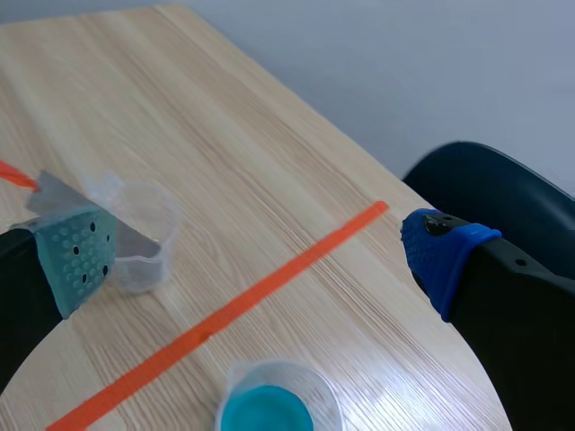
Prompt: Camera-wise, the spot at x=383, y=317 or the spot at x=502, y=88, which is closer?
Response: spot at x=383, y=317

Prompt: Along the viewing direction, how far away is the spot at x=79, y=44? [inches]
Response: 24.2

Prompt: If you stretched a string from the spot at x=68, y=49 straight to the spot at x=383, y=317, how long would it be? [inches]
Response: 26.2

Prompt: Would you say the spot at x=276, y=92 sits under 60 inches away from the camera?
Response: yes

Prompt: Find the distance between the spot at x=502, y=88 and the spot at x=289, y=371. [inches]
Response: 43.6

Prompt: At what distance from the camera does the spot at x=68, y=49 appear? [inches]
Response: 23.6

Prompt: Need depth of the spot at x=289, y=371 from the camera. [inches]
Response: 11.2

